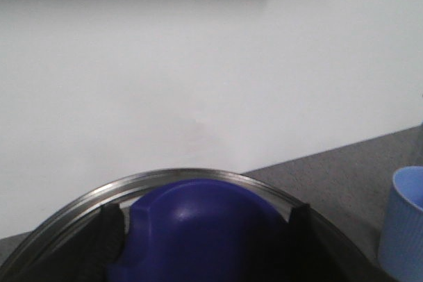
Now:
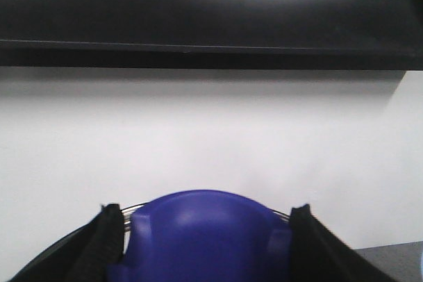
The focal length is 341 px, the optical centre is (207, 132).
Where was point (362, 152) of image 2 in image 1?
[248, 61]
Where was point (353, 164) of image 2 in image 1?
[239, 77]
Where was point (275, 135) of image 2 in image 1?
[140, 44]
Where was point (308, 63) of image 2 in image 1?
out of view
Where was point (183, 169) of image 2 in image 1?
[19, 97]
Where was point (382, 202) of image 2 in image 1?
[273, 116]
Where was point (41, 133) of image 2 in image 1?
out of view
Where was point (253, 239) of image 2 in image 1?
moved
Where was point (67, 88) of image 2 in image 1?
out of view
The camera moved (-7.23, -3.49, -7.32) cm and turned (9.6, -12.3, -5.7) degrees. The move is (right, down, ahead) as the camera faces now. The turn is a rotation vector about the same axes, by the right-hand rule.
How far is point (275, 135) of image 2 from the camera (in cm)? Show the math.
In image 1: (140, 44)
Lens distortion: small
Without the rotation = (140, 44) rotated by (-9.6, 12.3, 5.7) degrees = (221, 102)
Disparity in x = 221 − 275 = -54 px
Pixels from centre = 221 − 207 = 14 px
Depth = (focal length × move right − pixels from centre × move ahead) / disparity = (341 × (-7.23) − 14 × (-7.32)) / (-54) = (-2465.43 − (-102.48)) / (-54) = -2362.95 / (-54) = 43.8 cm
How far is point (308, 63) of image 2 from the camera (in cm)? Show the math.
In image 1: out of view, so can't triangulate
Estimated depth ≈ 34.9 cm
